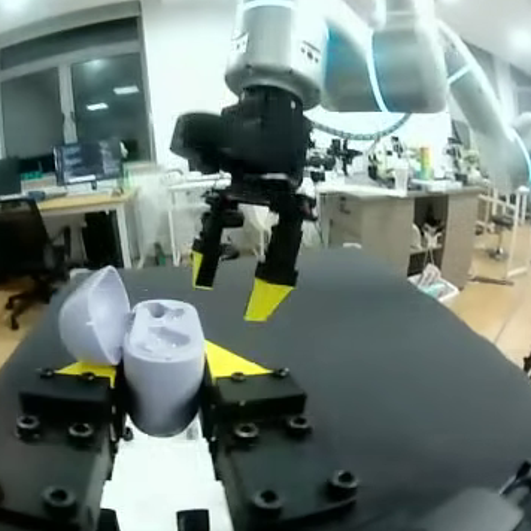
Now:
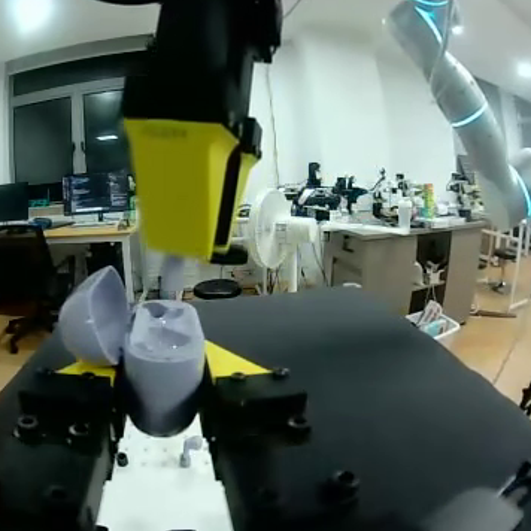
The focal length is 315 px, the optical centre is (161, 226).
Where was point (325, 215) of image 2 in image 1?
[321, 176]
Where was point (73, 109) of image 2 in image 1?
[61, 80]
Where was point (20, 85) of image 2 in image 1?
[6, 60]
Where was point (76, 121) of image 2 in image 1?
[65, 92]
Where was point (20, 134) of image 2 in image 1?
[8, 108]
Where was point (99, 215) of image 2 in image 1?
[92, 184]
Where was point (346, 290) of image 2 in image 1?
[346, 252]
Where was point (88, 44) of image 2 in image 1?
[74, 13]
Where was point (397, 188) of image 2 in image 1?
[392, 151]
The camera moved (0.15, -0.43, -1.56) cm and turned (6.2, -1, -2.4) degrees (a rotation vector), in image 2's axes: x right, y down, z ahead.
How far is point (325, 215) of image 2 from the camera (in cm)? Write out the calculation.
Same point in image 1: (321, 176)
Lens distortion: too large to triangulate
Depth ≈ 168.3 cm
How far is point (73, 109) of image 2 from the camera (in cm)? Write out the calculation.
Same point in image 1: (61, 80)
Lens distortion: too large to triangulate
Depth ≈ 295.9 cm
